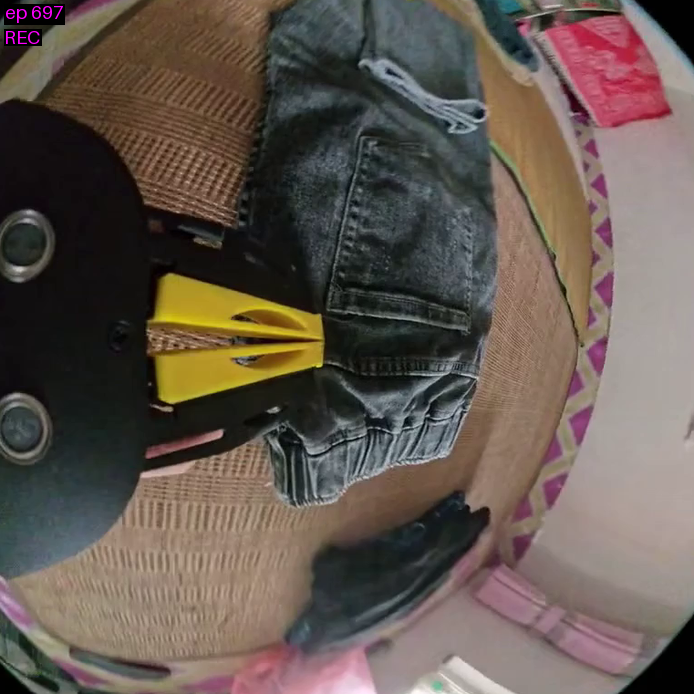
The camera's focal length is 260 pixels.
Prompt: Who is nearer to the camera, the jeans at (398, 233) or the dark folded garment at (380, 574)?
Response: The jeans.

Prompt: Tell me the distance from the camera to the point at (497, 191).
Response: Roughly 30.3 cm.

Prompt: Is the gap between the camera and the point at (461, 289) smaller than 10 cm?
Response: No.

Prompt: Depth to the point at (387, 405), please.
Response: Roughly 18.5 cm.

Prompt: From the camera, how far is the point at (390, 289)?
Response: Roughly 18.6 cm.

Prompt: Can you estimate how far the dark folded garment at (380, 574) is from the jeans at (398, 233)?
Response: Roughly 36.3 cm.

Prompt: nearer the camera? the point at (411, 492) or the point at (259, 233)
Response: The point at (259, 233).

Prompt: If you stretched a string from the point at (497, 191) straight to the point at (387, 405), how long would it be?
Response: Roughly 34.8 cm.

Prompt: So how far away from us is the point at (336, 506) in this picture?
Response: Roughly 24.0 cm.

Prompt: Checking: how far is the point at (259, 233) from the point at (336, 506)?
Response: Roughly 25.9 cm.

